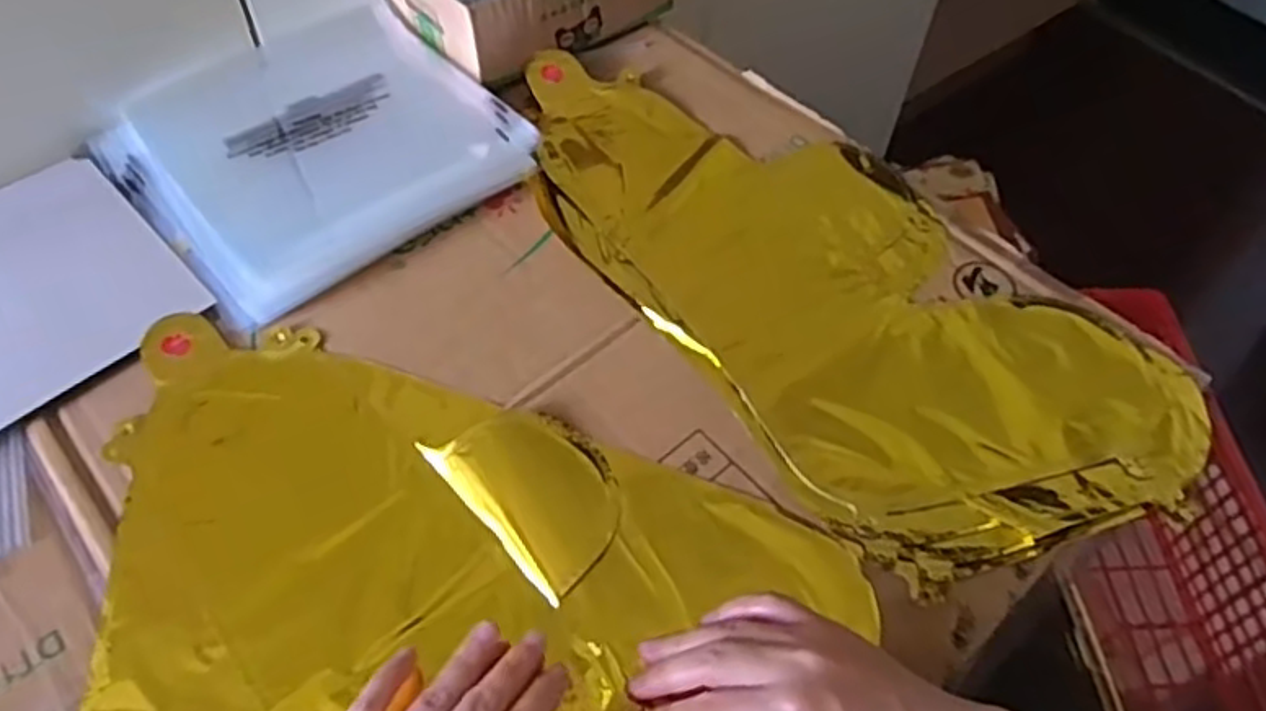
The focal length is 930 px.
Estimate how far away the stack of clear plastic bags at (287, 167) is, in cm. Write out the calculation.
Endpoints: (91, 153), (535, 130)
Real size ≈ 29.4 cm
Size in pixels = √((535 − 91)² + (153 − 130)²) = 445 px
Depth = focal length × real size ÷ size in pixels = 930 × 29.4 ÷ 445 = 61.4 cm
